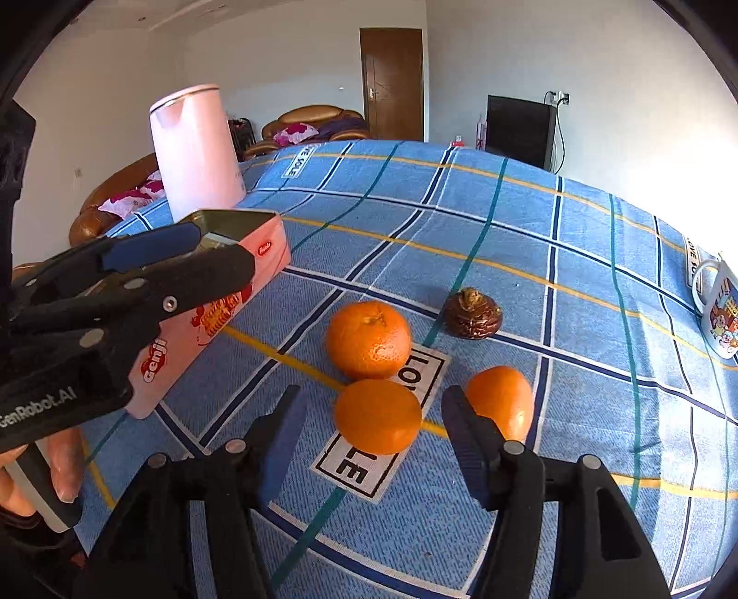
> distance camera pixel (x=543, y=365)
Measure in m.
0.155 m
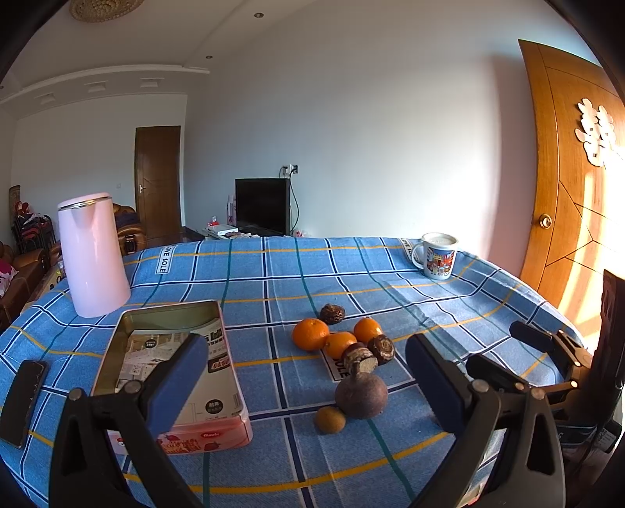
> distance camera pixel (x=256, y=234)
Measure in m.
2.038 m
